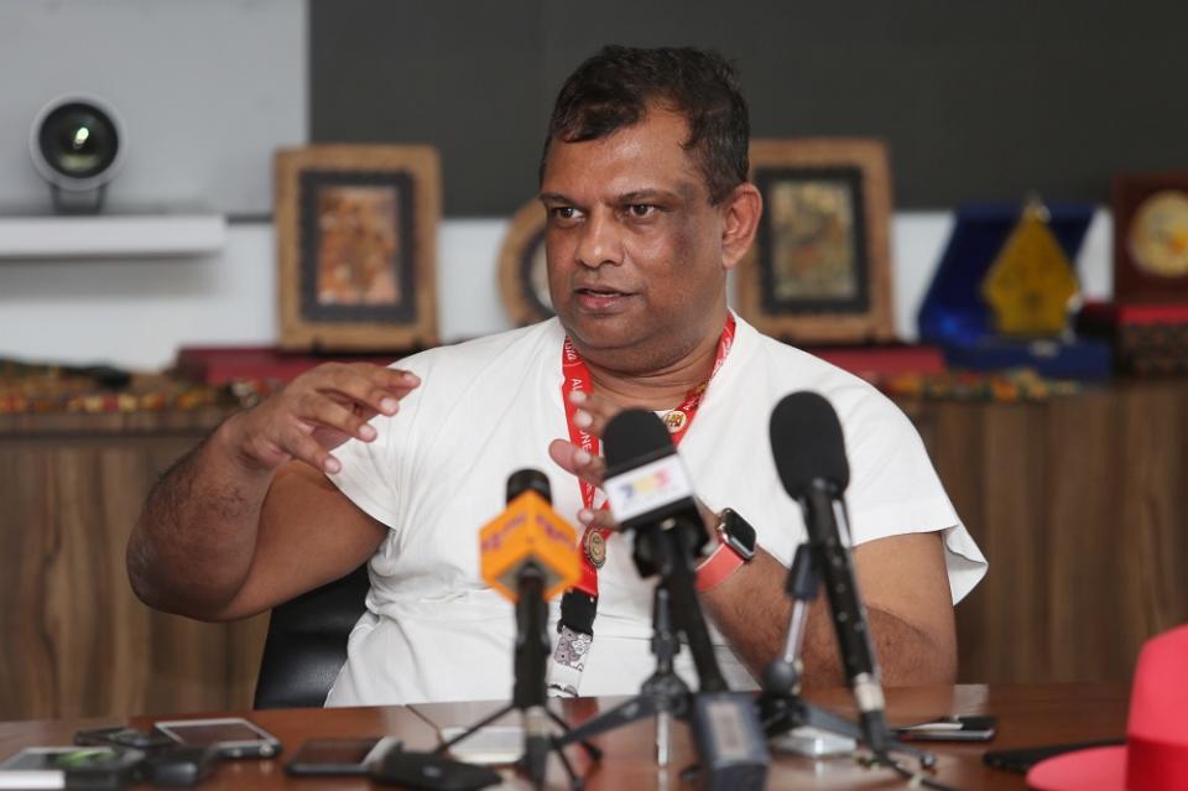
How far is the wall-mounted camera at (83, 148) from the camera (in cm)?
500.2
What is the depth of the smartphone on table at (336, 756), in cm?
332.1
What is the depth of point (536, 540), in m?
2.84
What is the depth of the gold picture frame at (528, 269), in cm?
514.3
